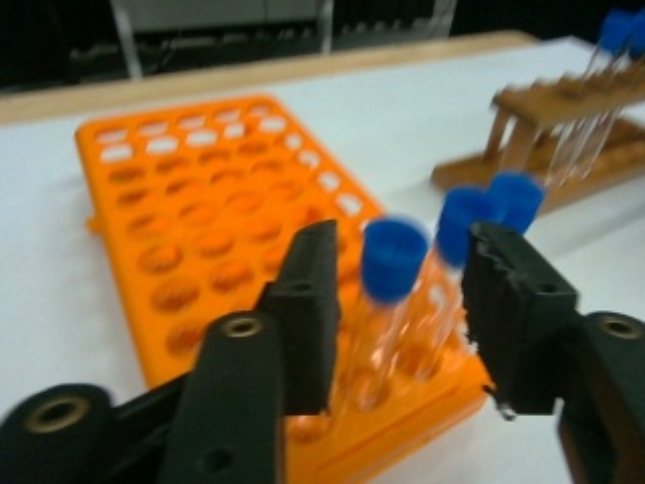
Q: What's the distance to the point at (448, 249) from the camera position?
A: 0.114 meters
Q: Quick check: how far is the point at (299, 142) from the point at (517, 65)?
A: 0.387 meters
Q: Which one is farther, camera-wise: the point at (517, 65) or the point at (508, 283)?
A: the point at (517, 65)
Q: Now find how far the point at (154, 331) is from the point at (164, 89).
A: 0.354 meters
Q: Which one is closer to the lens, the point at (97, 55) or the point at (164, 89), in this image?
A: the point at (164, 89)
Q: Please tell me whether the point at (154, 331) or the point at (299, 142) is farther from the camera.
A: the point at (299, 142)
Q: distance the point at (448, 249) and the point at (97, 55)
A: 2.275 meters
